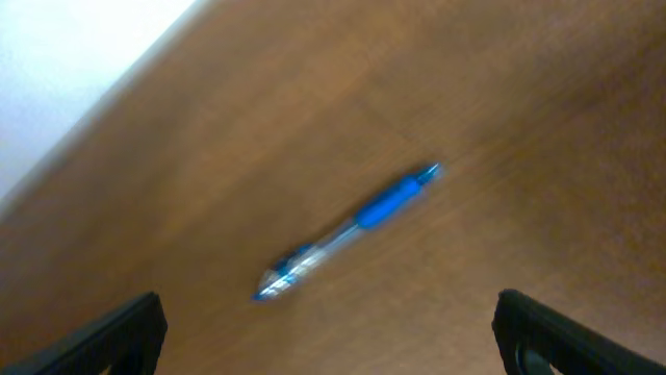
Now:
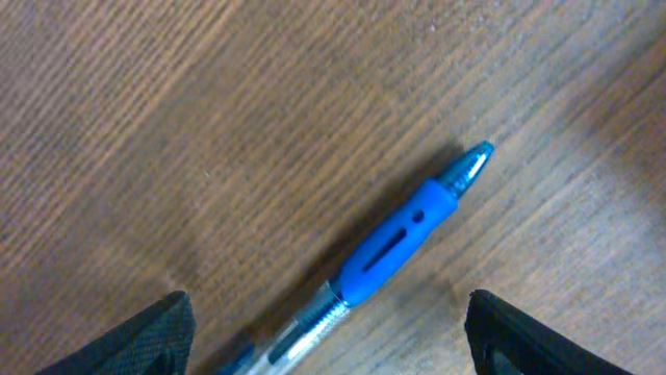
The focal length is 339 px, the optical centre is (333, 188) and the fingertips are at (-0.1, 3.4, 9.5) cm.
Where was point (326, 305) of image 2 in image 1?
[347, 226]
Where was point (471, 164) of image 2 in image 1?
[431, 171]
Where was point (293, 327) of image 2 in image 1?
[331, 235]
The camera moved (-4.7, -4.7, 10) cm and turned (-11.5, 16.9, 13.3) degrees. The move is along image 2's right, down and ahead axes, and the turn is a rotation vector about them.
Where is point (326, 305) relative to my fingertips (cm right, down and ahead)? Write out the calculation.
Same point in image 1: (347, 226)
Lens distortion: small
With the camera's turn undone = (347, 226) rotated by (11.5, -16.9, -13.3) degrees = (246, 166)
Disparity in y = 166 - 305 = -139 px
Pixels from centre = 166 - 188 = -22 px
Depth = (focal length · move down - pixels from centre · move ahead) / disparity = (339 · (-4.7) - (-22) · 10) / (-139) = (-1593.3 - (-220)) / (-139) = -1373.3 / (-139) = 9.9 cm
Right of the camera = (x - centre x) · depth / focal length = (326 - 333) · 9.9 / 339 = -0.2 cm
Down from the camera = (y - centre y) · depth / focal length = (305 - 188) · 9.9 / 339 = 3.4 cm
From the fingertips = (right, down, depth) - fingertips = (-0.2, 3.4, 9.9) - (-0.1, 3.4, 9.5) = (-0.1, 0.0, 0.4) cm
Between the fingers? yes
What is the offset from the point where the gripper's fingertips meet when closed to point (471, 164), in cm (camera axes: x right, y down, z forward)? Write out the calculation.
Same point in image 1: (431, 171)
Lens distortion: small
With the camera's turn undone = (431, 171) rotated by (11.5, -16.9, -13.3) degrees = (316, 92)
Disparity in x = 316 - 471 = -155 px
Pixels from centre = 316 - 333 = -17 px
Depth = (focal length · move right - pixels from centre · move ahead) / disparity = (339 · (-4.7) - (-17) · 10) / (-155) = (-1593.3 - (-170)) / (-155) = -1423.3 / (-155) = 9.2 cm
Right of the camera = (x - centre x) · depth / focal length = (471 - 333) · 9.2 / 339 = 3.7 cm
Down from the camera = (y - centre y) · depth / focal length = (164 - 188) · 9.2 / 339 = -0.7 cm
From the fingertips = (right, down, depth) - fingertips = (3.7, -0.7, 9.2) - (-0.1, 3.4, 9.5) = (3.8, -4.1, -0.3) cm
Between the fingers? no
